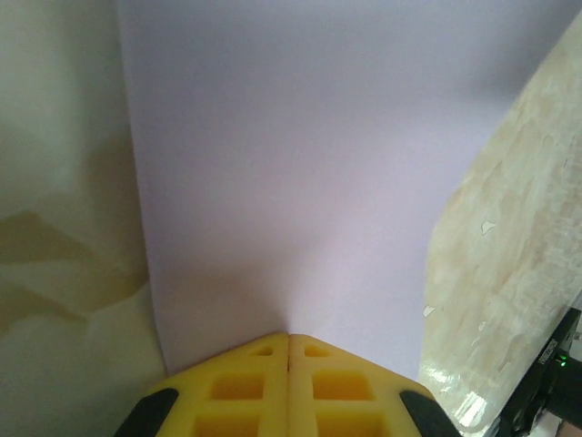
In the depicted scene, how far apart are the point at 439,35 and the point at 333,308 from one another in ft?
0.273

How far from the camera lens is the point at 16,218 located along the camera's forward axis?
0.161 ft

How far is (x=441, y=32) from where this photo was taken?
0.100 metres

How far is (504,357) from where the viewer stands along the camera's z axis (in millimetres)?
261

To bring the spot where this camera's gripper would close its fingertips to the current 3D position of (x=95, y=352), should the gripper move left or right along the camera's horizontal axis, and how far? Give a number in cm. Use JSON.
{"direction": "left", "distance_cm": 3.4}

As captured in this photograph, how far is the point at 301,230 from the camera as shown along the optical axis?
0.286ft

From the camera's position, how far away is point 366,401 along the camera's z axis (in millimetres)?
61

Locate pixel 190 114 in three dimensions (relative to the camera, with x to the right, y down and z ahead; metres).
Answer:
(-0.016, -0.018, 0.061)

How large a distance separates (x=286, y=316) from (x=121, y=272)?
0.147 feet

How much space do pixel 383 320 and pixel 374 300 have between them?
1.2cm

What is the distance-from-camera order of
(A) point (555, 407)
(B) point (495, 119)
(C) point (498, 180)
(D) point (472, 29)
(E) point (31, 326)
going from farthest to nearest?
(A) point (555, 407) > (C) point (498, 180) > (B) point (495, 119) > (D) point (472, 29) > (E) point (31, 326)

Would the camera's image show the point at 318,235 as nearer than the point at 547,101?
Yes

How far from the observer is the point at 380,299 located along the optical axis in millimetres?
121

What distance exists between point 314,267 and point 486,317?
0.162m

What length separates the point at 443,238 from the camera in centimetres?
14.0

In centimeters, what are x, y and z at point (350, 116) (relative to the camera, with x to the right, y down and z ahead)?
(1.6, -2.6, 8.7)

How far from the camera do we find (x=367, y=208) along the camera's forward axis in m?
0.103

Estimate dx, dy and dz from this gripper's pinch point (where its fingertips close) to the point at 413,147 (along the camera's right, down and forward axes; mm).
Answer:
(38, -57, 15)

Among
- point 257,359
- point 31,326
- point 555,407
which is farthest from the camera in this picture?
point 555,407

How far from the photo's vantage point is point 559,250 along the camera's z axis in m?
0.289

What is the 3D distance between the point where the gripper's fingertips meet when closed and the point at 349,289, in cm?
2.7

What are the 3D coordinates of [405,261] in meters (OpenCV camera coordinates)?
(0.042, 0.014, 0.126)

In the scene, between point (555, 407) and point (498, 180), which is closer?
point (498, 180)

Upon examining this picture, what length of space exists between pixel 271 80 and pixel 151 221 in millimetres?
35

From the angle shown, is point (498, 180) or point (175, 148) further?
point (498, 180)

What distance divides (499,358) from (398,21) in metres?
0.255

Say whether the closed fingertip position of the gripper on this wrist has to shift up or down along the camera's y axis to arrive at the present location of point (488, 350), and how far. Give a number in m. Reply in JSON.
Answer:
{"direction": "down", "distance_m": 0.050}
